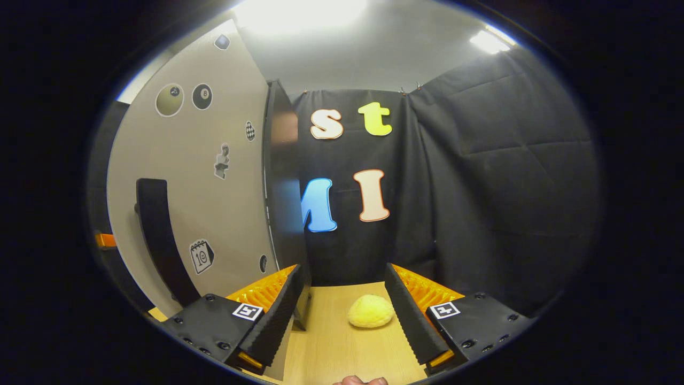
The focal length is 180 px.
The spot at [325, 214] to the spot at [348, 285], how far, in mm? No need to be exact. 198 mm
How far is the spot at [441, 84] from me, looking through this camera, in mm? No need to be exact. 244 mm
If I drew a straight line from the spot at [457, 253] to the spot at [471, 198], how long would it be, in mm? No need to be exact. 117 mm
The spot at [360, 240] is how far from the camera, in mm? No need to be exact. 349 mm
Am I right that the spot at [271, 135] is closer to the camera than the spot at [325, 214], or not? Yep
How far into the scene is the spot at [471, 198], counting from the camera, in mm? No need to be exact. 232 mm
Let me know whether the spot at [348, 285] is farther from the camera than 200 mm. Yep
